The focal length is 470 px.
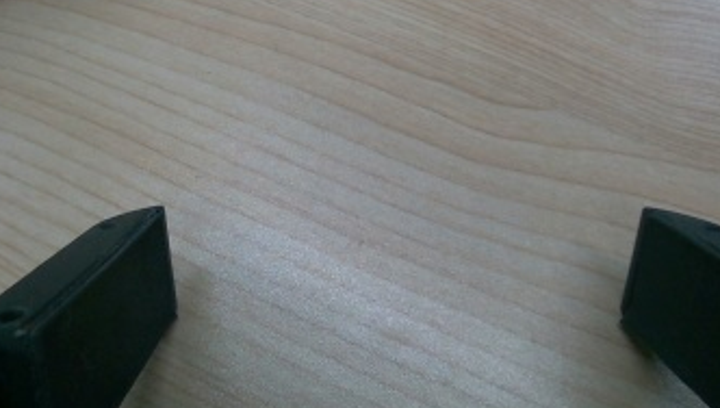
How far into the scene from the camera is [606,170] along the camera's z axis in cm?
11.6

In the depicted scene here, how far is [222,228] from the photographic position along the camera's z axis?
0.360ft

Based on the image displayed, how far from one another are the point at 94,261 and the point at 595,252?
10.0 cm

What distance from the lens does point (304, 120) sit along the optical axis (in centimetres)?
12.2

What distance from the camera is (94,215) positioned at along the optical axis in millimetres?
111

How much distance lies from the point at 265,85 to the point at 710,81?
12.1 centimetres

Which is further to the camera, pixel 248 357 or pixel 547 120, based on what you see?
pixel 547 120

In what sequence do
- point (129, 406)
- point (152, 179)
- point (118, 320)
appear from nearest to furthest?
point (118, 320) → point (129, 406) → point (152, 179)

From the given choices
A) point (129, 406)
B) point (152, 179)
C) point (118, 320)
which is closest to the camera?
point (118, 320)

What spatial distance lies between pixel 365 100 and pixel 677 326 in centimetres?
8.3

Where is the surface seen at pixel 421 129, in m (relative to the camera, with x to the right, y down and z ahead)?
(0.016, -0.019, 0.121)

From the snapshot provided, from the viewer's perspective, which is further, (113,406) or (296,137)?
(296,137)

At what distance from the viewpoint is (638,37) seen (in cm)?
13.3

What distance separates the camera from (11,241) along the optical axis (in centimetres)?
10.8

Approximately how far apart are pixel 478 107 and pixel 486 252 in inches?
1.56

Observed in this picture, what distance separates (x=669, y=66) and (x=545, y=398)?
9.7 centimetres

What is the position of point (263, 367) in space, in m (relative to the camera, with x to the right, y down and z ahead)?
(-0.020, 0.034, 0.098)

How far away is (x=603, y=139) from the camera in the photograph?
4.72 inches

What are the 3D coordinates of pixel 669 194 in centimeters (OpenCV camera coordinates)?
(7.5, -0.2, 11.4)

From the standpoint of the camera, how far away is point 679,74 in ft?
0.420

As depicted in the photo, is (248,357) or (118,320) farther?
(248,357)

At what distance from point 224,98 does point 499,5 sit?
0.276 feet

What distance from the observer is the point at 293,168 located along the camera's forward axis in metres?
0.116
